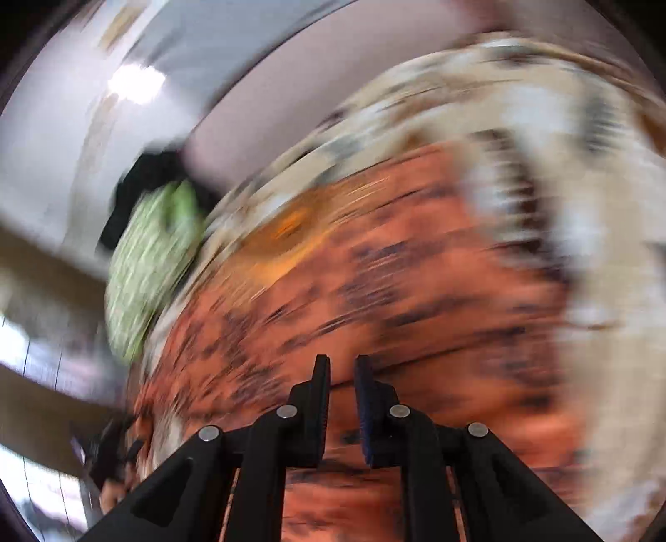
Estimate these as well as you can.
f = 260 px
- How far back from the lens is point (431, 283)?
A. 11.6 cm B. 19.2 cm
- B
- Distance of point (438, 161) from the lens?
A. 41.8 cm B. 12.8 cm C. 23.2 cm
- C
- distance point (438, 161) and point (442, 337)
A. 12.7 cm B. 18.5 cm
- B
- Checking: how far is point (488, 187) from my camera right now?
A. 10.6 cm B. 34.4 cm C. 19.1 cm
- C
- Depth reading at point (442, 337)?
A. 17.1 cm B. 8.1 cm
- A
